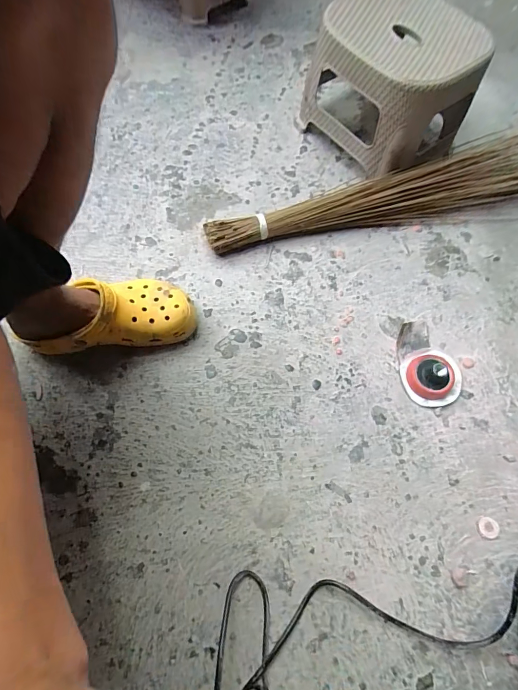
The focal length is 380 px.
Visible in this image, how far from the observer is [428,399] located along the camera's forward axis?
0.58m

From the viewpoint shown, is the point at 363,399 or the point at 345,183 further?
the point at 345,183

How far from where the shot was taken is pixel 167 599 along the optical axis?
461mm

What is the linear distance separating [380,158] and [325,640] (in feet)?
2.54

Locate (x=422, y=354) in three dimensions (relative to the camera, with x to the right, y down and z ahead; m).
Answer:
(0.261, 0.018, 0.609)

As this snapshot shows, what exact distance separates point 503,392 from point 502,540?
221 mm

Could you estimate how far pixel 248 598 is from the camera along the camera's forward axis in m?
0.47

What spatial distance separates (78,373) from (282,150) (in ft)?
1.94

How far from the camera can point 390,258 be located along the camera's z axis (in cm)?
70.4

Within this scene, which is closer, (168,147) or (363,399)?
(363,399)

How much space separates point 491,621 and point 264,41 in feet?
4.17

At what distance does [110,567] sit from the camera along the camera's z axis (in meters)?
0.47

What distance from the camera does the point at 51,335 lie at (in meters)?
0.55

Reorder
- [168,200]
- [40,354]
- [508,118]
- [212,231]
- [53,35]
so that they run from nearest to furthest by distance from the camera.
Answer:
1. [53,35]
2. [40,354]
3. [212,231]
4. [168,200]
5. [508,118]

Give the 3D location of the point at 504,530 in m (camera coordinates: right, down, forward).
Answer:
(0.337, 0.257, 0.508)

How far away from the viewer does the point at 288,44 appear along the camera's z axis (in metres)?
1.00

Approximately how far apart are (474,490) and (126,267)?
0.65m

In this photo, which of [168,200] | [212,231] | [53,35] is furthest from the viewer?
[168,200]

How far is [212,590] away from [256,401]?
26.1cm

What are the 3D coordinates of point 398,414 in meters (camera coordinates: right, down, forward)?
(0.212, 0.108, 0.576)

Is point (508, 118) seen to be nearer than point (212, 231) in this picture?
No

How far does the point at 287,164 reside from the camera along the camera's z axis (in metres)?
0.79

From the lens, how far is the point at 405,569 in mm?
485
